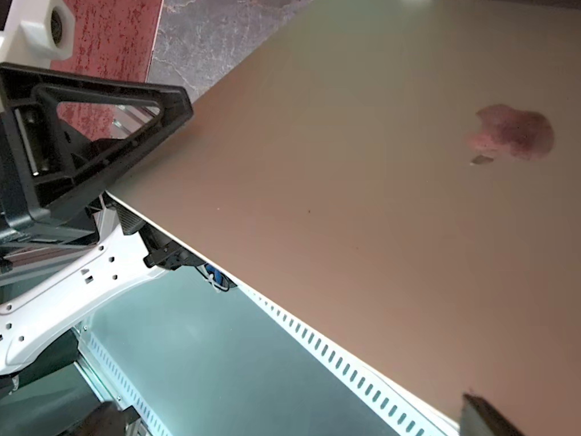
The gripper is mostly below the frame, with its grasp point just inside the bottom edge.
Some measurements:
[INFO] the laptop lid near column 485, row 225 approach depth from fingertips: 0.056 metres
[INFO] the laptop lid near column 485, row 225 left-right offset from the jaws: Right 0.069 metres
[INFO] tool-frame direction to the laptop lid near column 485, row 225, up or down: Up
